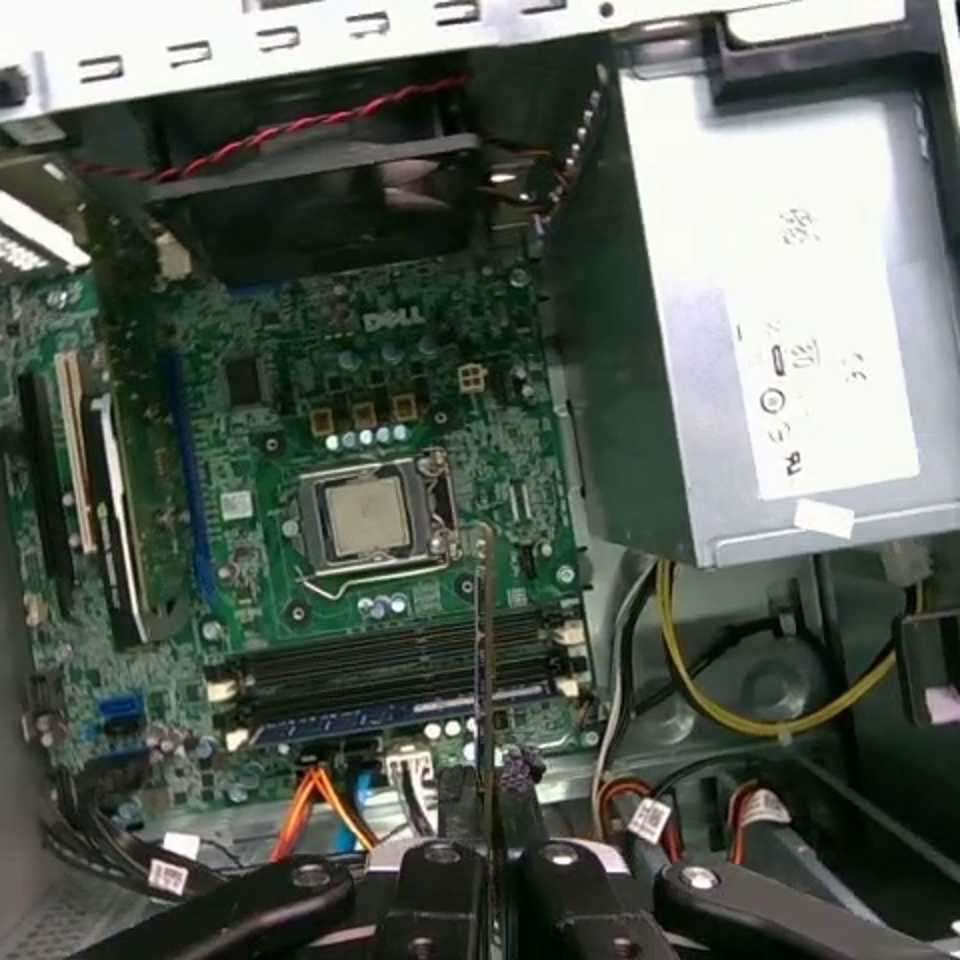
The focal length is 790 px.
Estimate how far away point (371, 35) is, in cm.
19.2
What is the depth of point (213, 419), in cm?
34.8
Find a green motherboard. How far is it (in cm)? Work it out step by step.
Pixel: (263, 481)
Edges: (14, 537), (562, 474)
Size in pixels = sqrt((562 - 14)**2 + (537 - 474)**2) = 552 px
Real size ~ 24.3 cm
Distance = focal length * real size / size in pixels = 790 * 24.3 / 552 = 34.8 cm
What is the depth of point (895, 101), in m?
0.206
